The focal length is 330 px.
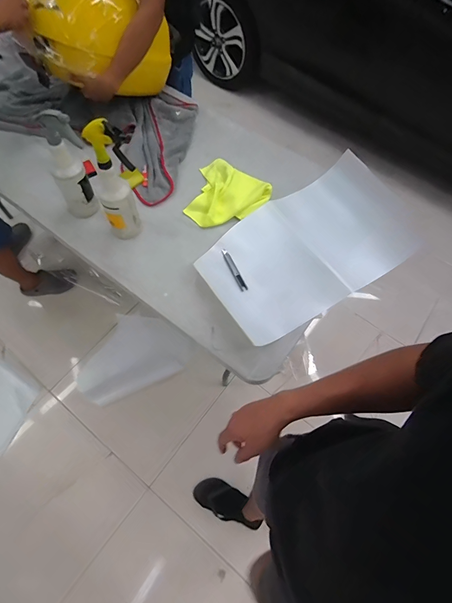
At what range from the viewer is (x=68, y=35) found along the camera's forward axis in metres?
0.94

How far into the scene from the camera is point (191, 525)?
50.73 inches

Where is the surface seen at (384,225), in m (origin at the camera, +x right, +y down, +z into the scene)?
(0.462, -0.222, 0.961)

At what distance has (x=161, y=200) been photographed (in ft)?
3.36

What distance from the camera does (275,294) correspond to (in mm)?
855

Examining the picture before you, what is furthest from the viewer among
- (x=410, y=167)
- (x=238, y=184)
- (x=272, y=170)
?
(x=410, y=167)

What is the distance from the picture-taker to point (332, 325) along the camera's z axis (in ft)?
5.80

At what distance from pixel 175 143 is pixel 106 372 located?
3.388ft

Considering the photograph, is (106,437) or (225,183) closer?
(225,183)

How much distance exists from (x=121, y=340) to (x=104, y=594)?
0.97m

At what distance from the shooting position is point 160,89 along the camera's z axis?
3.935 ft

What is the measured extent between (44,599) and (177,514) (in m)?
0.54

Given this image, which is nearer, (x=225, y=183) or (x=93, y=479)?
(x=225, y=183)

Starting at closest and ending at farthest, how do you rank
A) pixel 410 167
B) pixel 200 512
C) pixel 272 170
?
pixel 272 170 → pixel 200 512 → pixel 410 167

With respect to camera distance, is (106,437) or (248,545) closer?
(248,545)

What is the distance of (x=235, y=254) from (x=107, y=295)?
3.154 ft

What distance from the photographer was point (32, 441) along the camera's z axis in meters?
1.43

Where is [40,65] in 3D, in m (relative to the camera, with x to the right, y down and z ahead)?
(-0.566, -0.720, 0.995)

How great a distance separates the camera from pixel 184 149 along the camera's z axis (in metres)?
1.10

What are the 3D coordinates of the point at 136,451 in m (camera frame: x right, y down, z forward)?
(-0.371, 0.623, 1.372)

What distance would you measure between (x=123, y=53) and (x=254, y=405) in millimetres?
1040

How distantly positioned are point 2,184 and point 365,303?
1.70m

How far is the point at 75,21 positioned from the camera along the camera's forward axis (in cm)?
92.3
